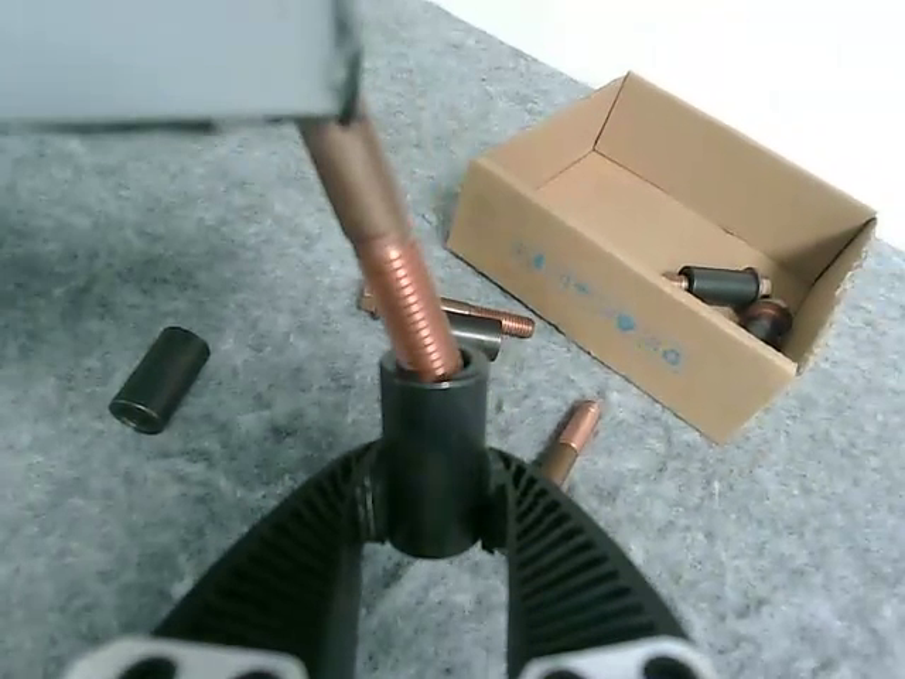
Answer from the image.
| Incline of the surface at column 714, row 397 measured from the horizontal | 89° |
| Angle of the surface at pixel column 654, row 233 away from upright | 89° |
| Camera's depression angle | 47° |
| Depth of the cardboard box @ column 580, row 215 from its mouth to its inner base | 1.9 inches |
